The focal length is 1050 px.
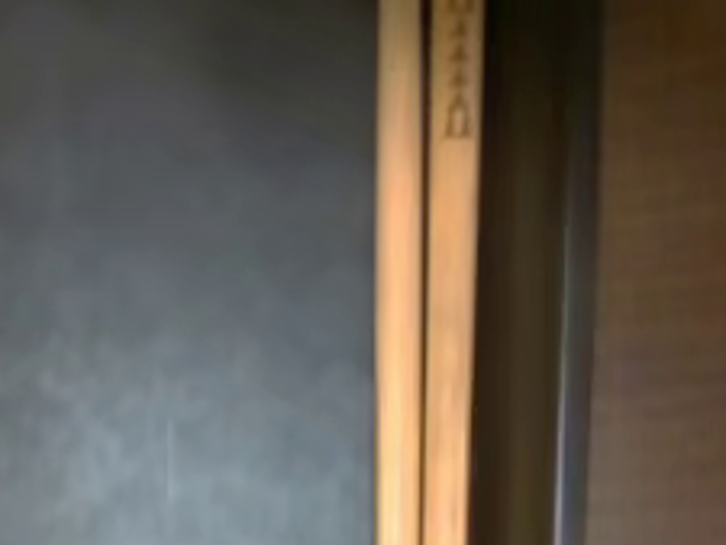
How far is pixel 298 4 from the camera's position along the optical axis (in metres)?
0.161

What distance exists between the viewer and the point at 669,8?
0.166 meters

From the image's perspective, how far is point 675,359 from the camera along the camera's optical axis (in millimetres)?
180

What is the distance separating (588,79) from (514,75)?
1.1 centimetres

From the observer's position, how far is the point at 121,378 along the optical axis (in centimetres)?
17.4

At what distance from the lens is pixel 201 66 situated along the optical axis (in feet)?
0.532

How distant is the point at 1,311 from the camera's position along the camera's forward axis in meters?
0.169

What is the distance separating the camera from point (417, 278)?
17.2 cm

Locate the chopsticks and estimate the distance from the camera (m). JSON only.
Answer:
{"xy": [424, 195], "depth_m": 0.170}

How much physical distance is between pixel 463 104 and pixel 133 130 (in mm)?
51

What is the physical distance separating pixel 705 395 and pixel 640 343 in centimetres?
1.4

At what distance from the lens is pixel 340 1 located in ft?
0.529

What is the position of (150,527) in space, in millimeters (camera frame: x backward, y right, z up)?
(-181, -38, -45)

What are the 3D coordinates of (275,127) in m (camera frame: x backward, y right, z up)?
(-0.165, -0.014, 0.023)

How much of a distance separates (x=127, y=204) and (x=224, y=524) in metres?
0.059
